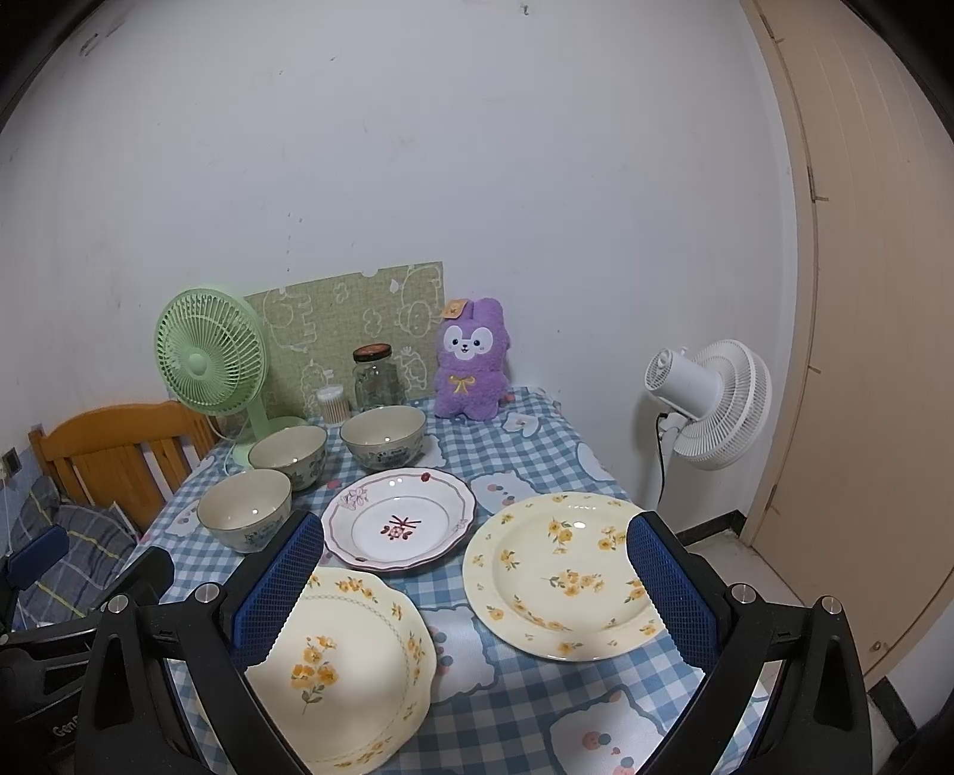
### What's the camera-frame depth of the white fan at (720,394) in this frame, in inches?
Approximately 24.7 in.

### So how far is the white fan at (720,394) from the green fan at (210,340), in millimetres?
913 mm or so.

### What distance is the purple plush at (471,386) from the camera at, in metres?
I'd estimate 0.638 m.

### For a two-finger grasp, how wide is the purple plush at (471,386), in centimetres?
Around 11.8 cm, I'd say.

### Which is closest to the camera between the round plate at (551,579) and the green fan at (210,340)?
The round plate is nearer.

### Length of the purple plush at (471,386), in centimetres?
It's 21.9 cm long.

